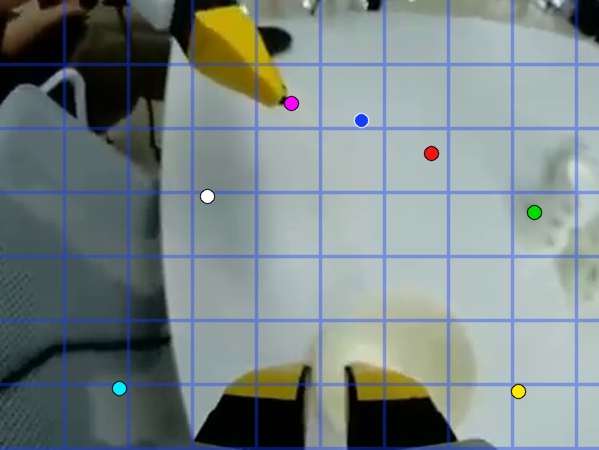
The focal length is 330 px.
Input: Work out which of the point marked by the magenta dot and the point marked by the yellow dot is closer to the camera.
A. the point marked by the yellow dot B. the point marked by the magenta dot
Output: A. the point marked by the yellow dot
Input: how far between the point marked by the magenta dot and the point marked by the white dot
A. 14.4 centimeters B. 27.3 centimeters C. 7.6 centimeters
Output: A. 14.4 centimeters
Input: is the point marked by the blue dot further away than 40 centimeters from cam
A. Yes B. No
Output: B. No
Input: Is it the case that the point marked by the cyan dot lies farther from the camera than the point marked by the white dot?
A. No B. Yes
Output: A. No
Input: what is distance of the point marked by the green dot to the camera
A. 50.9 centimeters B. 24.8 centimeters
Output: B. 24.8 centimeters
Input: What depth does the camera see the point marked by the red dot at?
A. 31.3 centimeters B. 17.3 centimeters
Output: A. 31.3 centimeters
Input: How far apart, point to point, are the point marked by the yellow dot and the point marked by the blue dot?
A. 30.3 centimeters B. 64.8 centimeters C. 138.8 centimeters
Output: A. 30.3 centimeters
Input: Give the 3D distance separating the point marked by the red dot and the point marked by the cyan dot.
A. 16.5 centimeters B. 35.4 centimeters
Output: B. 35.4 centimeters
